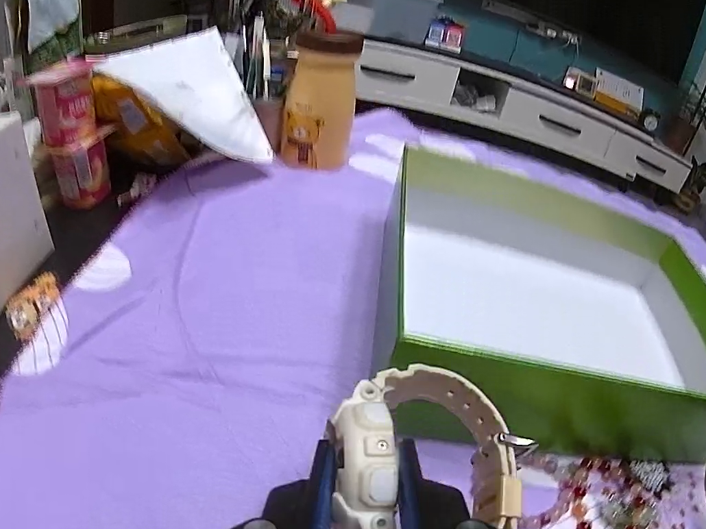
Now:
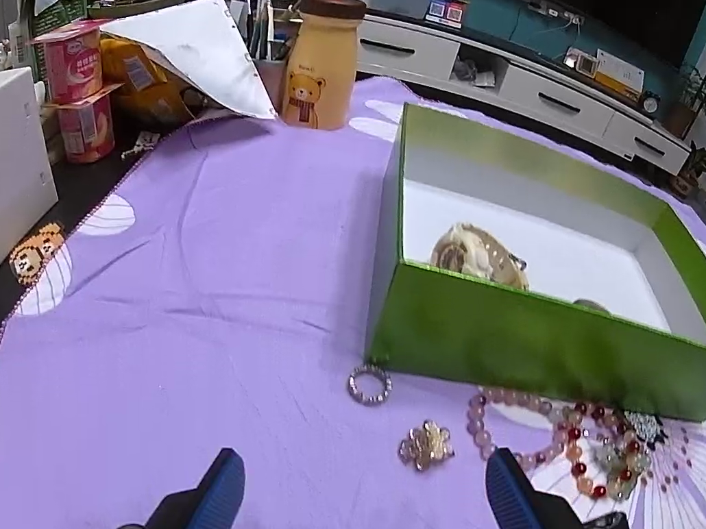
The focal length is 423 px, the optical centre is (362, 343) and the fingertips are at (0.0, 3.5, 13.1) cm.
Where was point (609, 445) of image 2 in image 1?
[615, 500]
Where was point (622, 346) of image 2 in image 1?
[631, 403]
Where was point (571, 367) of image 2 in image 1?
[578, 425]
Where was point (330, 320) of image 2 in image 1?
[329, 382]
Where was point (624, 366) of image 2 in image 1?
[631, 421]
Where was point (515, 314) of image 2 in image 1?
[522, 377]
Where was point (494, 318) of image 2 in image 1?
[500, 382]
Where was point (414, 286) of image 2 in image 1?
[417, 358]
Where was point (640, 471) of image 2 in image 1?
[646, 524]
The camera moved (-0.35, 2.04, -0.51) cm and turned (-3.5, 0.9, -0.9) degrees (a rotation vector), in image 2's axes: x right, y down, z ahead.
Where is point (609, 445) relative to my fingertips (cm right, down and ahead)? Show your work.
Match in image 1: (615, 500)
Lens distortion: too large to triangulate
Depth ≈ 21.2 cm
Right of the camera ≈ 14.5 cm
Down from the camera ≈ 5.9 cm
From the fingertips = (right, down, depth) - fingertips = (14.5, 5.9, 21.2) - (0.0, 3.5, 13.1) = (14.5, 2.4, 8.1) cm
Is that point where the fingertips would close? no
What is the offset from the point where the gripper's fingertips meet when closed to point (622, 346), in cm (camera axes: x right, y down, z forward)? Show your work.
Match in image 1: (631, 403)
Lens distortion: too large to triangulate
Depth ≈ 19.0 cm
Right of the camera ≈ 13.5 cm
Down from the camera ≈ 0.1 cm
From the fingertips = (right, down, depth) - fingertips = (13.5, 0.1, 19.0) - (0.0, 3.5, 13.1) = (13.5, -3.4, 5.9) cm
Is that point where the fingertips would close? no
